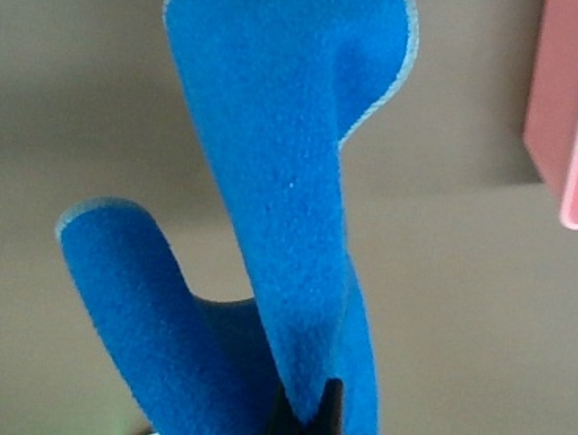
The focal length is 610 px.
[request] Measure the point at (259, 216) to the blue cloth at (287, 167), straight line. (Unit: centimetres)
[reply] 1.4 centimetres
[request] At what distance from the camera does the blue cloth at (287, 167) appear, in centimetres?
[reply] 14.9 centimetres
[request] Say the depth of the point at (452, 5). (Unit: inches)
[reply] 16.1 inches
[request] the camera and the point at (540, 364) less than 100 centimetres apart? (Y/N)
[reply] Y
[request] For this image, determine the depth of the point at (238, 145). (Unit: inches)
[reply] 6.0 inches
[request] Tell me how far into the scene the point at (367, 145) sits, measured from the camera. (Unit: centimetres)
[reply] 47.2 centimetres
